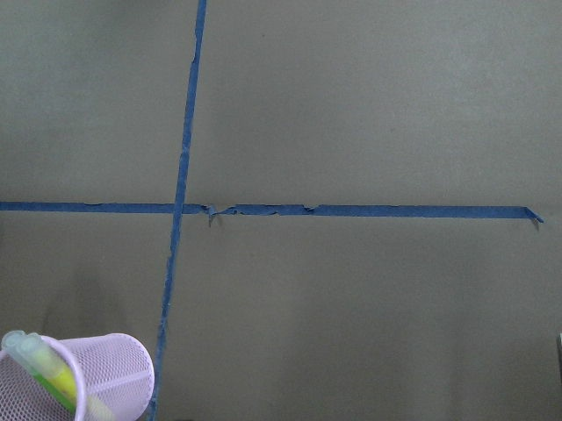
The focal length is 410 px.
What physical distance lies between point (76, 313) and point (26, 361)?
0.430ft

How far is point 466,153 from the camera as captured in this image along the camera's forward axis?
348 mm

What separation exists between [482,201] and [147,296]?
0.313 metres

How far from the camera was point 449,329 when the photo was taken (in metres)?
0.321

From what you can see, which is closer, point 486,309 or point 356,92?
point 486,309

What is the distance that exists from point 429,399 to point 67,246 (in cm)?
37.1

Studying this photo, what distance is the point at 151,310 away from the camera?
1.259 feet

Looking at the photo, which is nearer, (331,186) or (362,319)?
(362,319)

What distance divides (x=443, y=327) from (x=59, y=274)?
37.0 centimetres

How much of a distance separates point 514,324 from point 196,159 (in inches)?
12.38

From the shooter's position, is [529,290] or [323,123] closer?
[529,290]

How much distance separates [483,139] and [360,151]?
10.4 cm

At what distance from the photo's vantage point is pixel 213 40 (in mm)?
438

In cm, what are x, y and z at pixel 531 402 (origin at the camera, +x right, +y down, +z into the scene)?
(18.3, 14.2, 29.7)

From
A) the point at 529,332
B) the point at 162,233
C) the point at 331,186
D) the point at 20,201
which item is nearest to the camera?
the point at 529,332

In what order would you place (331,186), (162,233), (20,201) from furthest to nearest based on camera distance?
1. (20,201)
2. (162,233)
3. (331,186)

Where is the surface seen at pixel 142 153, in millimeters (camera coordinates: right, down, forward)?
(-146, -58, 426)

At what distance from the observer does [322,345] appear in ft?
1.117

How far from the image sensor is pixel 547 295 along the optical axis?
1.017 ft

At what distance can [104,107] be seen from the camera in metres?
0.452

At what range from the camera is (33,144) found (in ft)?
1.524

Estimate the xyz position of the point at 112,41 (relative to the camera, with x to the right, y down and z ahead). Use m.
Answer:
(-0.197, -0.195, 0.471)

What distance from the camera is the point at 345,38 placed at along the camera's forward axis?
401 millimetres
